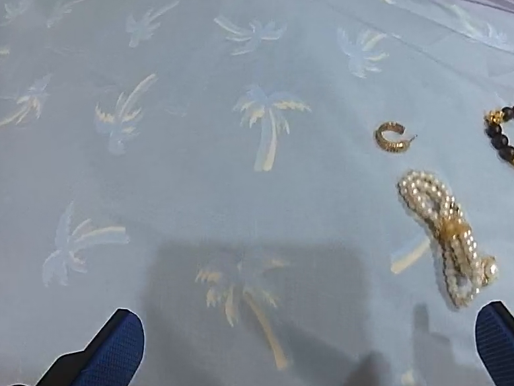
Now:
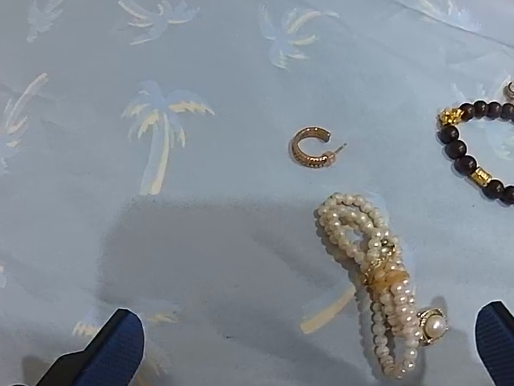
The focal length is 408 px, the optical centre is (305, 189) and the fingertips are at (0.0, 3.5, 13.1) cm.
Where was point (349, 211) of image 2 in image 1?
[423, 183]
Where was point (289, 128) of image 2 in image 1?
[372, 122]
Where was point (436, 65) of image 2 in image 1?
[481, 76]
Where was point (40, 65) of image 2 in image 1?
[147, 67]
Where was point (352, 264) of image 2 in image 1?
[427, 223]
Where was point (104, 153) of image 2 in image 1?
[219, 138]
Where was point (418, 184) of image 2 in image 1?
[472, 166]
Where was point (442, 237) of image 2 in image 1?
[492, 205]
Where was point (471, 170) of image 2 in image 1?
[512, 156]
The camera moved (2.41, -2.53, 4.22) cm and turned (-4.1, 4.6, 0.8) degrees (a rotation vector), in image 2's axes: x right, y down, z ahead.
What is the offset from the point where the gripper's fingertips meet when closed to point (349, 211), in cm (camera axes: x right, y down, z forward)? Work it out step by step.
Same point in image 1: (423, 183)
Lens distortion: small
Without the rotation = (423, 183) rotated by (4.1, -4.6, -0.8) degrees = (388, 153)
Shift in y = 153 - 211 = -58 px
Pixels from centre = 153 - 189 = -36 px
Depth = (focal length * move down - pixels from centre * move ahead) / shift = (408 * (-2.53) - (-36) * 4.22) / (-58) = (-1032.24 - (-151.92)) / (-58) = -880.32 / (-58) = 15.2 cm
Right of the camera = (x - centre x) * depth / focal length = (349 - 305) * 15.2 / 408 = 1.6 cm
Down from the camera = (y - centre y) * depth / focal length = (211 - 189) * 15.2 / 408 = 0.8 cm
Offset = (right, down, depth) - fingertips = (1.6, 0.8, 15.2) - (0.0, 3.5, 13.1) = (1.6, -2.7, 2.1) cm
Between the fingers? no
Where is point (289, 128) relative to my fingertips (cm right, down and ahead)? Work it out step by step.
Same point in image 1: (372, 122)
Lens distortion: small
Without the rotation = (372, 122) rotated by (4.1, -4.6, -0.8) degrees = (338, 92)
Shift in x = 338 - 289 = 49 px
Pixels from centre = 338 - 305 = 33 px
Depth = (focal length * move right - pixels from centre * move ahead) / shift = (408 * 2.41 - 33 * 4.22) / 49 = (983.28 - 139.26) / 49 = 844.02 / 49 = 17.2 cm
Right of the camera = (x - centre x) * depth / focal length = (289 - 305) * 17.2 / 408 = -0.7 cm
Down from the camera = (y - centre y) * depth / focal length = (128 - 189) * 17.2 / 408 = -2.6 cm
Offset = (right, down, depth) - fingertips = (-0.7, -2.6, 17.2) - (0.0, 3.5, 13.1) = (-0.7, -6.1, 4.1) cm
Between the fingers? no
